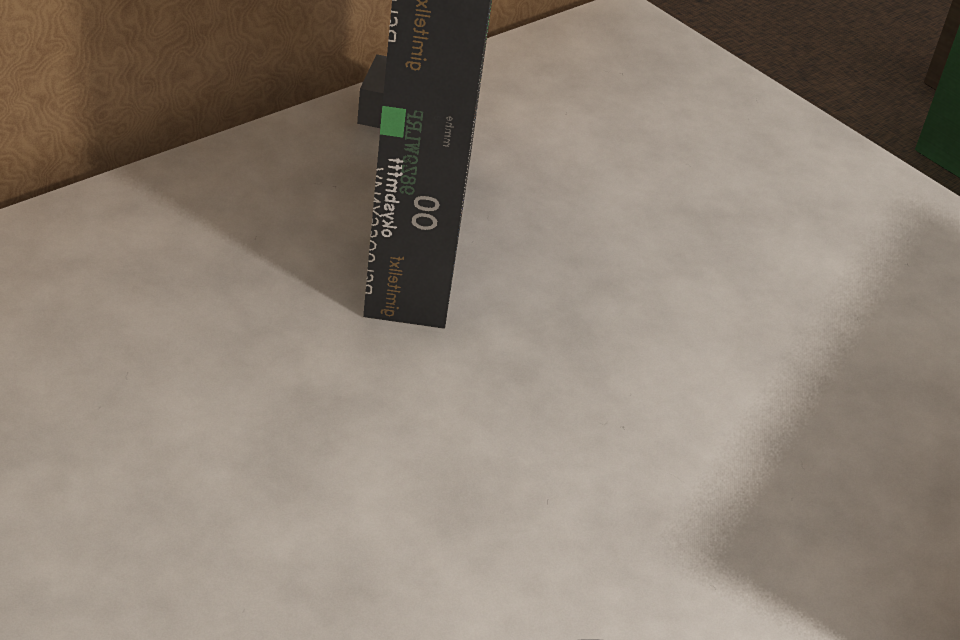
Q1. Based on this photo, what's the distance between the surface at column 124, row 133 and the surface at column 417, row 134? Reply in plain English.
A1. Taking depth into account, the surface at column 124, row 133 and the surface at column 417, row 134 are 11.7 inches apart.

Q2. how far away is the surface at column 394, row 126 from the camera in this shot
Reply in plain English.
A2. In camera coordinates, the surface at column 394, row 126 has a depth of 35.5 inches.

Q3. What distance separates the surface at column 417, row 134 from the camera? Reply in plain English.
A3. Measured from the camera, the surface at column 417, row 134 is 35.6 inches away.

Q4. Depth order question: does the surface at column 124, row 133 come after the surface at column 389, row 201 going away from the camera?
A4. yes

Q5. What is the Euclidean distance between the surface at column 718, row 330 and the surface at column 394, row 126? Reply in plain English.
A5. The surface at column 394, row 126 lies at a distance from the surface at column 718, row 330 of about 10.6 inches.

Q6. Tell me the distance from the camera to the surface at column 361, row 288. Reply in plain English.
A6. The surface at column 361, row 288 is at a depth of 40.1 inches.

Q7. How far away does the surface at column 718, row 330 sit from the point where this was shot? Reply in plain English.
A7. The depth of the surface at column 718, row 330 is 40.5 inches.

